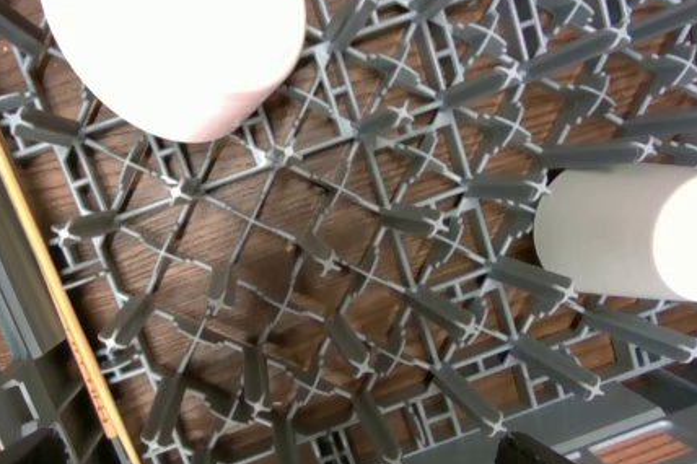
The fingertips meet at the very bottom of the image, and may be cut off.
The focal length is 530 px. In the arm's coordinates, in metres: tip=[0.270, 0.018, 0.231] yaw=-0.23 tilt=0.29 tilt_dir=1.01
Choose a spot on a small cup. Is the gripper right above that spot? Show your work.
Small cup: at (657, 235)
Going straight down, the gripper lands at: (244, 262)
Gap right in the image ≈ 0.172 m
Gap up in the image ≈ 0.028 m
Image right, in the arm's axes = (cos(yaw), sin(yaw)) = (cos(-0.23), sin(-0.23)) = (0.974, -0.228)
Image up, in the arm's axes = (-sin(yaw), cos(yaw)) = (0.228, 0.974)
Move = gap right × image right + gap up × image up = 0.172 × (0.974, -0.228) + 0.028 × (0.228, 0.974) = (0.174, -0.012) m
Target = tip + move = (0.270, 0.018) + (0.174, -0.012) = (0.444, 0.006) m
Length of the move = √(0.174² + (-0.012)²) = 0.174 m
Lined up (within 0.02 m)? 0.174 ≥ 0.02, so no
